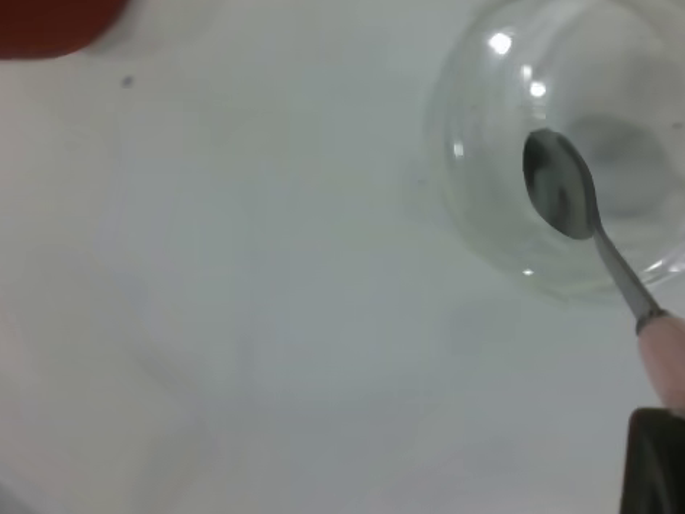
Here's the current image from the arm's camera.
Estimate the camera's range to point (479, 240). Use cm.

That's 26.0 centimetres.

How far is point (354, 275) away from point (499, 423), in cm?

Approximately 6.8 centimetres.

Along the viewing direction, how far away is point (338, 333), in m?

0.307 metres, roughly.

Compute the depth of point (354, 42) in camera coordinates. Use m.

Around 0.277 metres.

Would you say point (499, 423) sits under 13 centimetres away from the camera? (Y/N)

N.

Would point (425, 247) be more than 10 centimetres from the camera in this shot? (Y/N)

Y.

